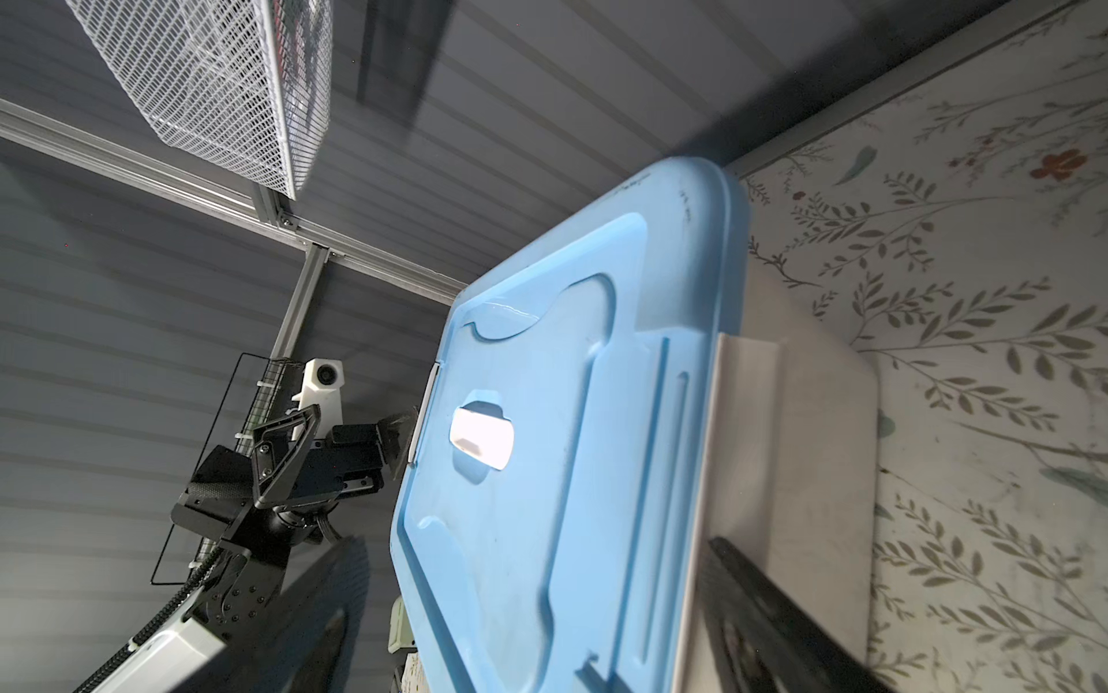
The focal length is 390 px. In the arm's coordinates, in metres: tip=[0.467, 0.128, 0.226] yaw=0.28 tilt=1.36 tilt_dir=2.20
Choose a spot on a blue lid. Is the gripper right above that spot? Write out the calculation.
Blue lid: pixel (540, 552)
Going straight down, the gripper lands at: (630, 574)
Gap right in the image ≈ -0.050 m
Gap up in the image ≈ 0.015 m
Image right, in the arm's axes = (cos(yaw), sin(yaw)) = (cos(0.28), sin(0.28)) = (0.961, 0.276)
Image up, in the arm's axes = (-sin(yaw), cos(yaw)) = (-0.276, 0.961)
Move = gap right × image right + gap up × image up = -0.050 × (0.961, 0.276) + 0.015 × (-0.276, 0.961) = (-0.052, 0.001) m
Goal = tip + move = (0.467, 0.128) + (-0.052, 0.001) = (0.415, 0.129) m
Length of the move = √((-0.052)² + 0.001²) = 0.052 m
Lined up (within 0.02 m)? 0.052 ≥ 0.02, so no
